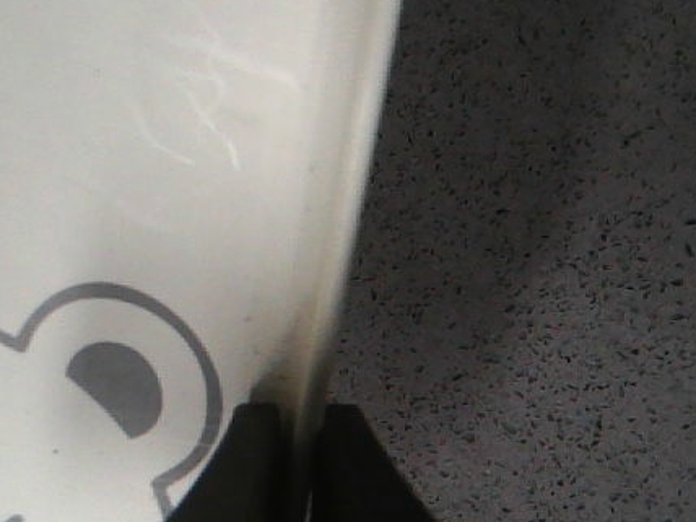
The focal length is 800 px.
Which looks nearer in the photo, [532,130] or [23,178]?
[23,178]

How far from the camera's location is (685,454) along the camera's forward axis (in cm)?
26.3

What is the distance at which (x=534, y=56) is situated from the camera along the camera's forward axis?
0.898 ft

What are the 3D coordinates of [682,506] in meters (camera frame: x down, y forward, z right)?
(0.078, 0.263, 0.105)

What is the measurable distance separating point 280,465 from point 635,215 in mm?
195

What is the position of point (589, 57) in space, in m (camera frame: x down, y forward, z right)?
(-0.067, 0.272, 0.079)

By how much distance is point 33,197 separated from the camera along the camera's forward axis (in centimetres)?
13.1

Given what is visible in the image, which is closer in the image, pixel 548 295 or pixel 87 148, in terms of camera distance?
pixel 87 148

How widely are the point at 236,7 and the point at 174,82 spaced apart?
1.5cm

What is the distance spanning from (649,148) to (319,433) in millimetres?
201

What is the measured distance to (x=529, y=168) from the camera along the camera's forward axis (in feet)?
0.893

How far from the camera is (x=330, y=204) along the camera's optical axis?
12.7cm

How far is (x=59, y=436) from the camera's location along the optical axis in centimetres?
13.9

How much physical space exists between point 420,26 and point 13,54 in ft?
0.591

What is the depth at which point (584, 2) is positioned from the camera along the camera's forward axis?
27.3cm

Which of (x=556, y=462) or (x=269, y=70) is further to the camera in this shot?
(x=556, y=462)

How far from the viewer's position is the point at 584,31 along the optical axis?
27.2 cm

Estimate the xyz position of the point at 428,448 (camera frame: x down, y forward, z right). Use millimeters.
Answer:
(63, 272, 27)

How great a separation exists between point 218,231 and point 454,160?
16.2cm

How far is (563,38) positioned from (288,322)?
186mm

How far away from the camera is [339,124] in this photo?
0.124 m
